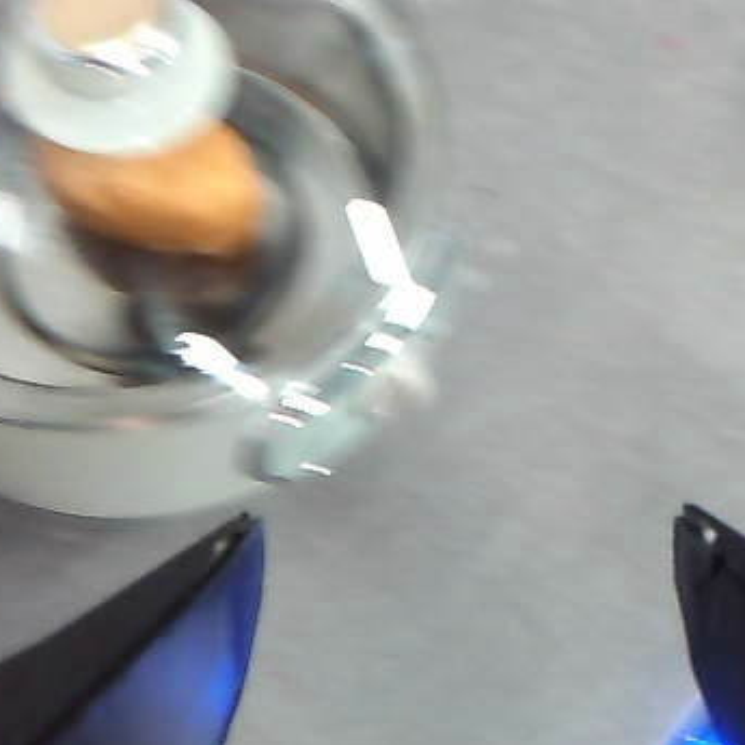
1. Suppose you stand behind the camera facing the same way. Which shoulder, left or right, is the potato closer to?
Left
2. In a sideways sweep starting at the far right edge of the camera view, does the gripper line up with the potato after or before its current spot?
After
